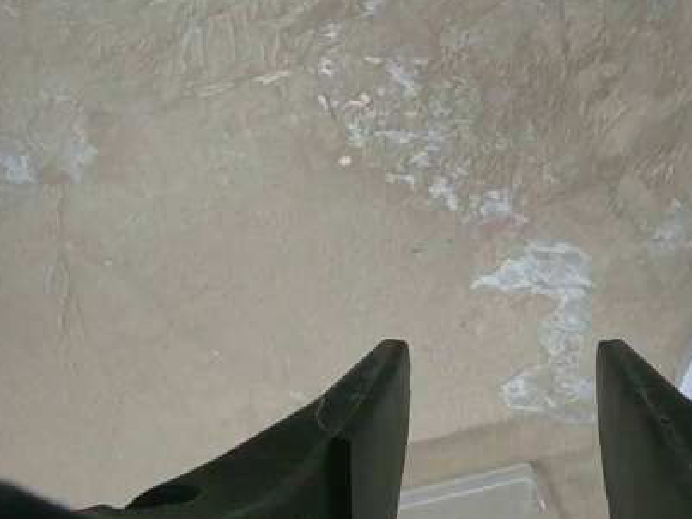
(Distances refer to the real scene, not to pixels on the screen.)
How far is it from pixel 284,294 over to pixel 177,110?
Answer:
The straight-line distance between pixel 284,294 and pixel 177,110 is 2.3 in.
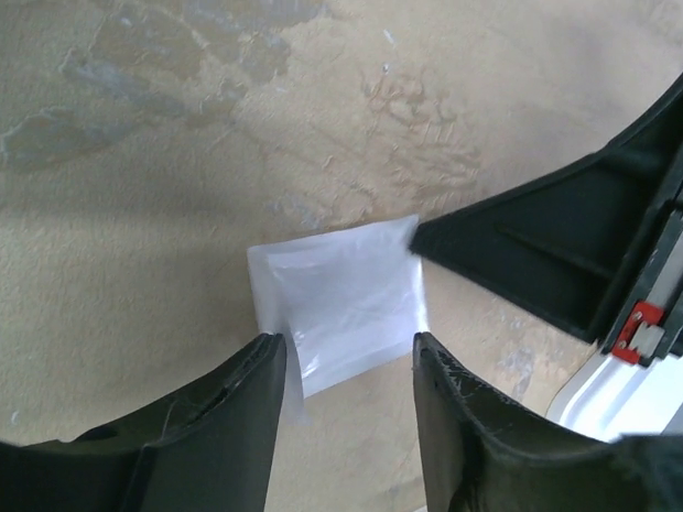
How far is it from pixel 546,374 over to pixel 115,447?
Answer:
The straight-line distance between pixel 546,374 and pixel 115,447 is 10.4 in.
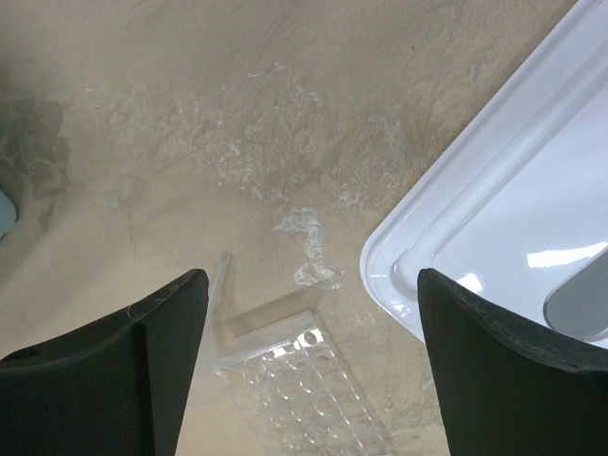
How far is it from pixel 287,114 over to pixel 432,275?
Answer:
The straight-line distance between pixel 287,114 and pixel 432,275 is 6.1 in.
